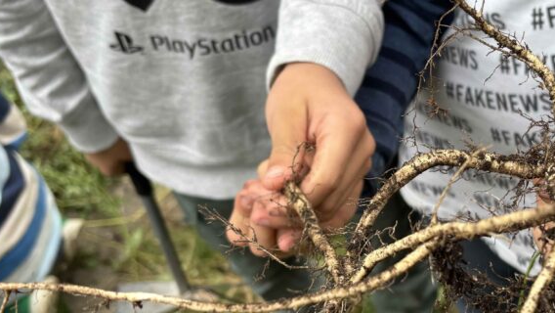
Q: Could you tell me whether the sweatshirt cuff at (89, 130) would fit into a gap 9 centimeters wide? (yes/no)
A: yes
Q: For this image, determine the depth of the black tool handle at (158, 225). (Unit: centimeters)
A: 119.0
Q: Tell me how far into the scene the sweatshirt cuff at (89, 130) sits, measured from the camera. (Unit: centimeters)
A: 99.1
